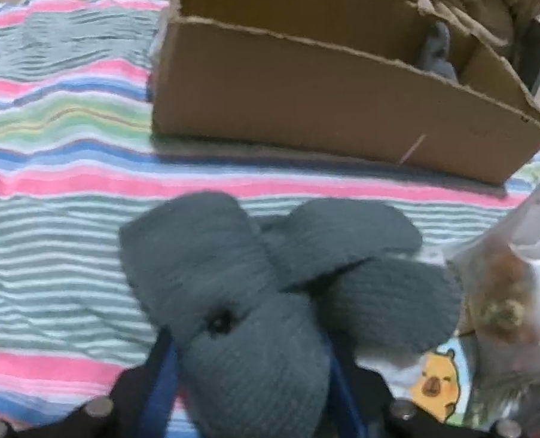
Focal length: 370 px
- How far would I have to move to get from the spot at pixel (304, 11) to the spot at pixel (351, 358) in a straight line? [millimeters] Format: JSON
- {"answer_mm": 233}
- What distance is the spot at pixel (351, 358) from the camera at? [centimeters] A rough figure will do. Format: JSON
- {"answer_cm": 10}
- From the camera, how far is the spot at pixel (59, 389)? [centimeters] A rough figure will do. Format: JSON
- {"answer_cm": 10}
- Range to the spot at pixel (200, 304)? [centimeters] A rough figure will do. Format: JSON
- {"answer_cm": 10}
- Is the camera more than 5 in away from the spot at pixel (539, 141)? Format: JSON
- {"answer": true}
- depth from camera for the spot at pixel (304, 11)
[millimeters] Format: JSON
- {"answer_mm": 233}
